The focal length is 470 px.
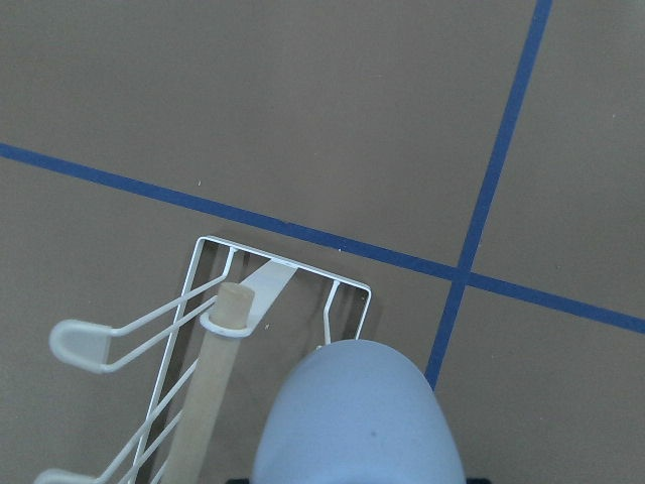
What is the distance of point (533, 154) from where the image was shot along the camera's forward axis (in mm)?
327

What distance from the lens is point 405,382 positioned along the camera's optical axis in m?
0.149

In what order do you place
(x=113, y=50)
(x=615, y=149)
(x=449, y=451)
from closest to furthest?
(x=449, y=451) → (x=615, y=149) → (x=113, y=50)

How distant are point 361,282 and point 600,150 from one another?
0.189 metres

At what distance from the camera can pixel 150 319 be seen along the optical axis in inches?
14.02

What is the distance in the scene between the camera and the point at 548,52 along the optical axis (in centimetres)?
32.0

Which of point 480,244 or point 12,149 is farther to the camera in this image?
point 12,149

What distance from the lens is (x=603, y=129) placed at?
32.2 centimetres

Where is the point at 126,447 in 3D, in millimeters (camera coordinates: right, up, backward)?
(-153, -159, -366)

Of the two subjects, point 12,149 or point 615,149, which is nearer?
point 615,149

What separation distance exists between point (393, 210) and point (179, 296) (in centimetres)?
17.4

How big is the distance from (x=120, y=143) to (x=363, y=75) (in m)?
0.186

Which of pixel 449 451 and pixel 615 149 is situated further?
pixel 615 149

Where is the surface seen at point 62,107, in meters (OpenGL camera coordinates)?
(-0.195, 0.103, -0.351)

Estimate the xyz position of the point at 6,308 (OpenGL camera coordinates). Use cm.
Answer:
(-25.0, -5.1, -36.9)

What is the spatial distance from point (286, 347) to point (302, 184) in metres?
0.123

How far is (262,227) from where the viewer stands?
347 mm

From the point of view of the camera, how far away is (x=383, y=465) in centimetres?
11.4

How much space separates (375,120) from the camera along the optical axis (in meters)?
0.333

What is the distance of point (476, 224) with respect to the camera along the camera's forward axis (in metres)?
0.334

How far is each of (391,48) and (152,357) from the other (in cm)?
29.0

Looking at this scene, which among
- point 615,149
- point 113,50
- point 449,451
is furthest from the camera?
point 113,50

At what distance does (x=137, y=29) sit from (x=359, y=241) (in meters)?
0.224
